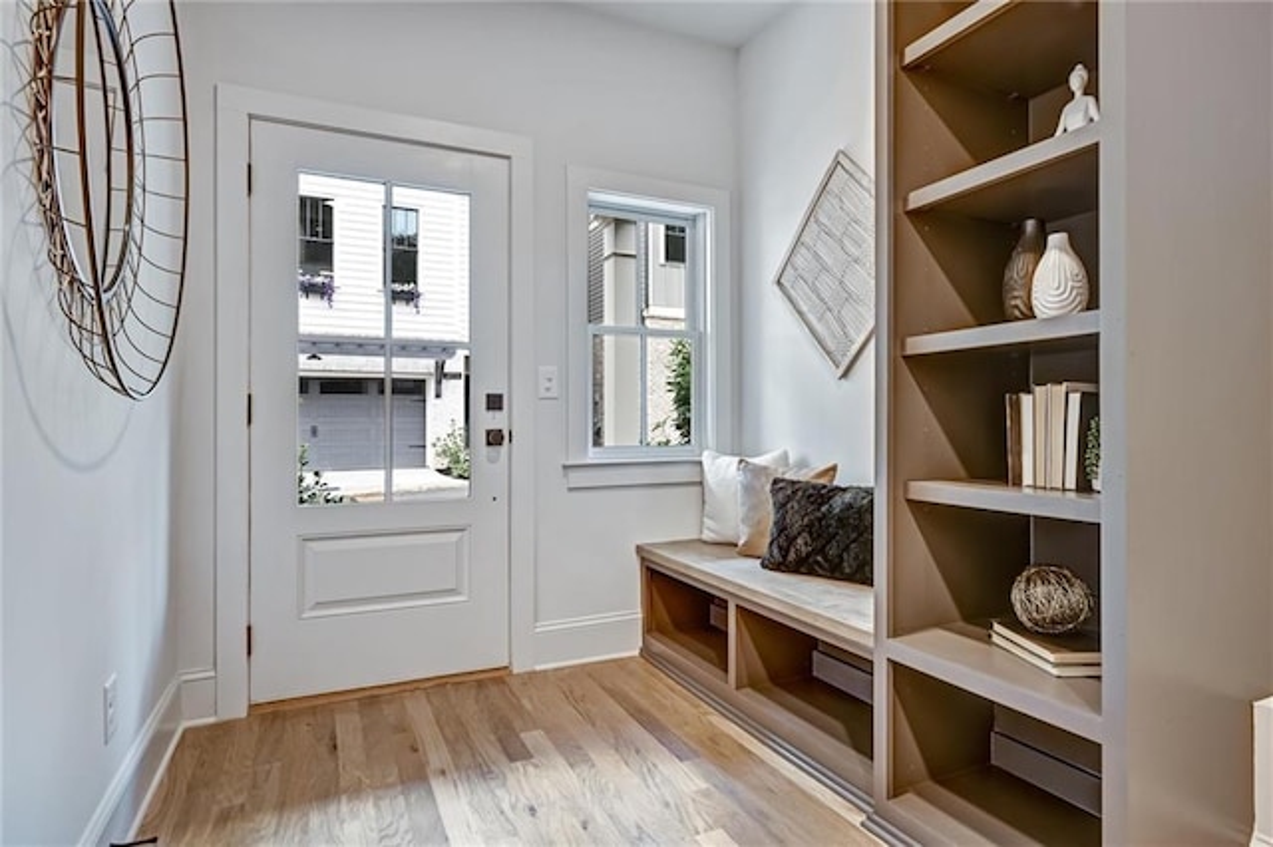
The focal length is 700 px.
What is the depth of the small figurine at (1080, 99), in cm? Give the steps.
Edge pixels: (1080, 63), (1062, 135)
Physical size ≈ 15.1 cm
Apparent size = √((1080 − 1062)² + (135 − 63)²) = 74 px
Depth = focal length × physical size / apparent size = 700 × 15.1 / 74 = 142.8 cm
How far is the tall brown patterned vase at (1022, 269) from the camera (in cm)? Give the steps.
Edge pixels: (1030, 217), (1015, 319)
Physical size ≈ 23.4 cm
Apparent size = √((1030 − 1015)² + (319 − 217)²) = 103 px
Depth = focal length × physical size / apparent size = 700 × 23.4 / 103 = 159.0 cm
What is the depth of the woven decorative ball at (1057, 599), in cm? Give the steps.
Edge pixels: (1009, 599), (1095, 599)
Physical size ≈ 18.1 cm
Apparent size = 1095 − 1009 = 86 px
Depth = focal length × physical size / apparent size = 700 × 18.1 / 86 = 147.3 cm
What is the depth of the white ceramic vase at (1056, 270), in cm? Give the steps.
Edge pixels: (1059, 232), (1059, 316)
Physical size ≈ 16.9 cm
Apparent size = 316 − 232 = 84 px
Depth = focal length × physical size / apparent size = 700 × 16.9 / 84 = 140.8 cm
